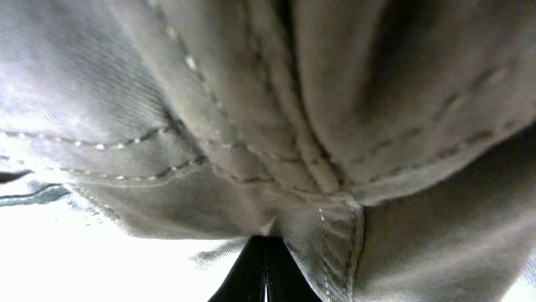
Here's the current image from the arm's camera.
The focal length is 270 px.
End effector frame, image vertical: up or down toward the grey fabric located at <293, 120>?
Up
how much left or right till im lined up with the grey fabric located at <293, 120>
0.7 cm to the right
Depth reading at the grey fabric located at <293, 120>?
~6.5 cm
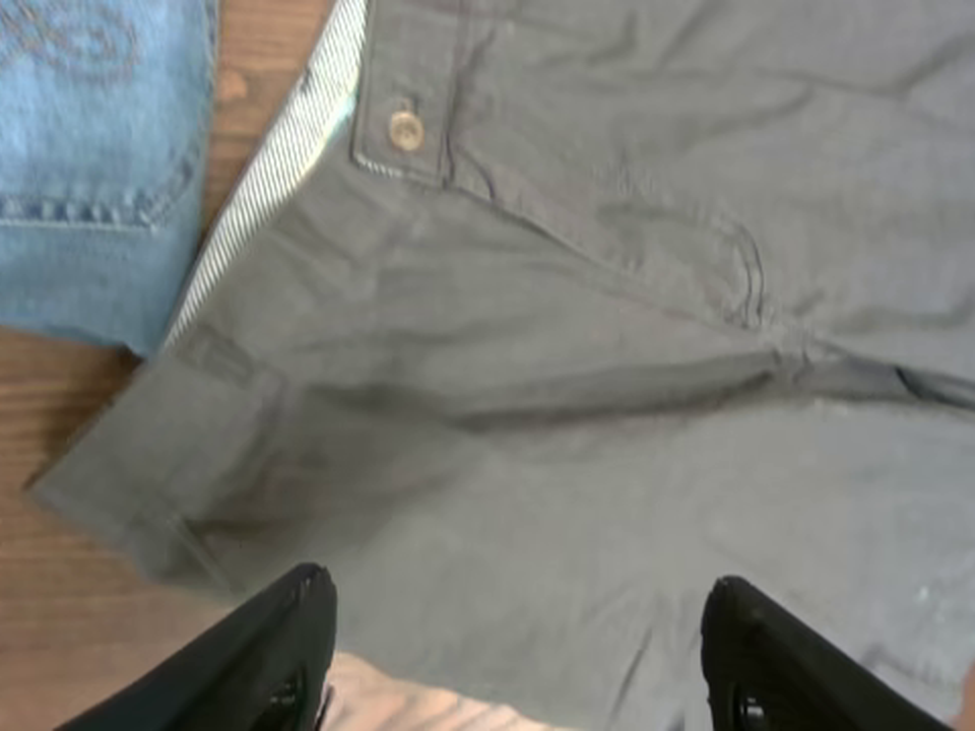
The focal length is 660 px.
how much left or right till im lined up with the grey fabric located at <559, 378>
1.7 cm to the right
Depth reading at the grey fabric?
~31.2 cm
